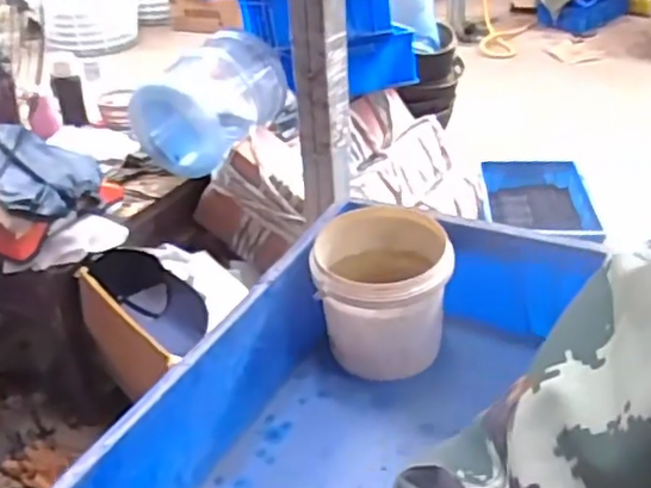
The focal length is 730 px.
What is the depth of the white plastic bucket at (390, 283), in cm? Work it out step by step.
Edge pixels: (381, 204), (381, 381)
Real size: about 20.9 cm
Size in the image = 381 - 204 = 177 px
Depth = focal length * real size / size in the image = 730 * 20.9 / 177 = 86.2 cm
